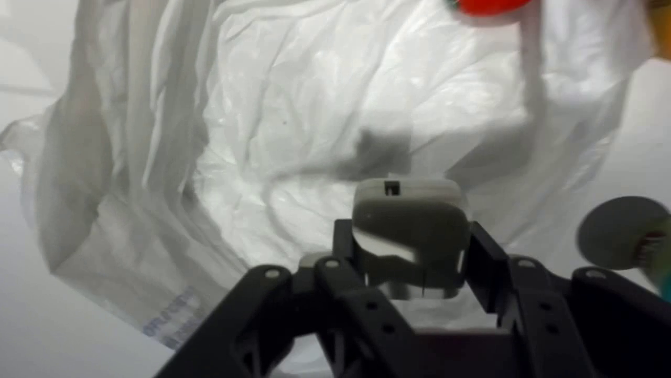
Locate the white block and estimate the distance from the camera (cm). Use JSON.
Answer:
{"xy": [411, 223], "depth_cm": 13.9}

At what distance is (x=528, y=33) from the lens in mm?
207

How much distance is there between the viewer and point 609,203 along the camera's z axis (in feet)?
0.790

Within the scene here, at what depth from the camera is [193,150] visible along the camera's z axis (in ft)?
0.841

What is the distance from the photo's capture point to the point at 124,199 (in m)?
0.210

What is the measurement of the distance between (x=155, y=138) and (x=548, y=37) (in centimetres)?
21.8

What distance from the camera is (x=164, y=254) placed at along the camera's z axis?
0.689 ft

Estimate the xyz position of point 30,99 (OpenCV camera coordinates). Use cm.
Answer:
(-22.4, -6.7, 28.1)

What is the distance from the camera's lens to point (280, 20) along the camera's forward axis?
22.2cm

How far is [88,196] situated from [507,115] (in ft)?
0.759

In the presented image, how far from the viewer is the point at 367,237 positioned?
0.142 meters

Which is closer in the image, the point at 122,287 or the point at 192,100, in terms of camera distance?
the point at 122,287

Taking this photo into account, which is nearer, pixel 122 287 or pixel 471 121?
pixel 122 287

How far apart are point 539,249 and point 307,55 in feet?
0.648

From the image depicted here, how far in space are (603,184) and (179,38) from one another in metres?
0.262

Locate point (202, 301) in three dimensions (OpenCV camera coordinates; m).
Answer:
(-0.073, 0.060, 0.207)

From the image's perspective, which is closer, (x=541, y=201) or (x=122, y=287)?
(x=122, y=287)

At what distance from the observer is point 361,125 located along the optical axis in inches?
9.63
